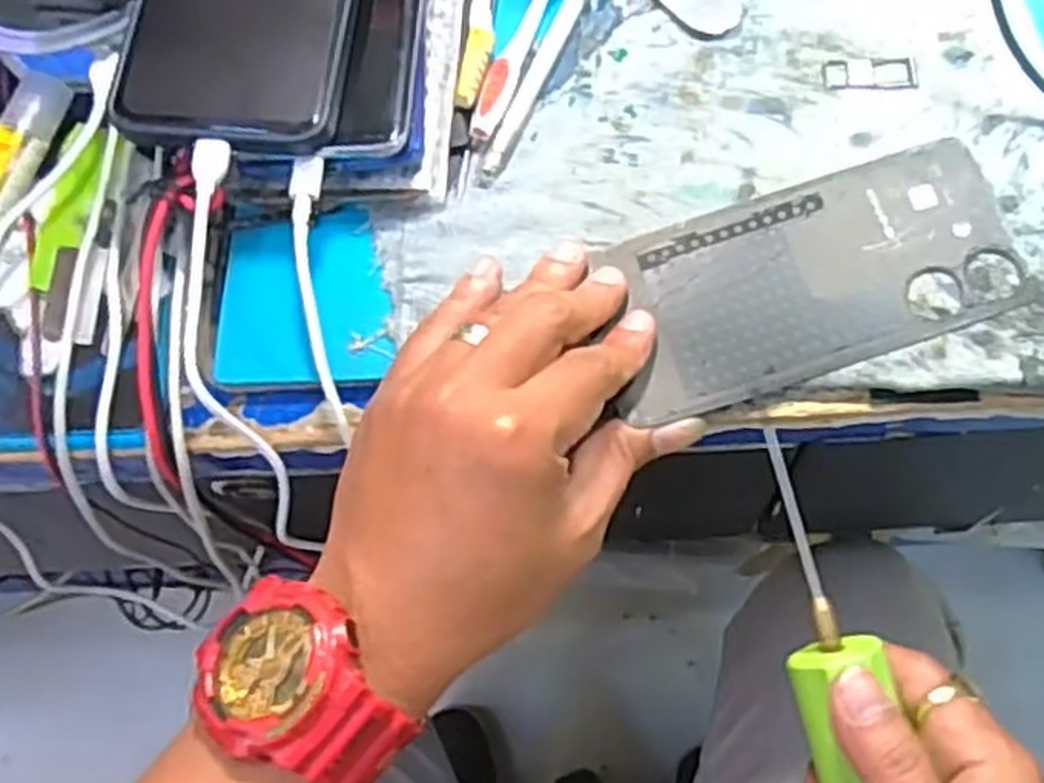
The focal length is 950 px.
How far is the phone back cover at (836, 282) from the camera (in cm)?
36.6
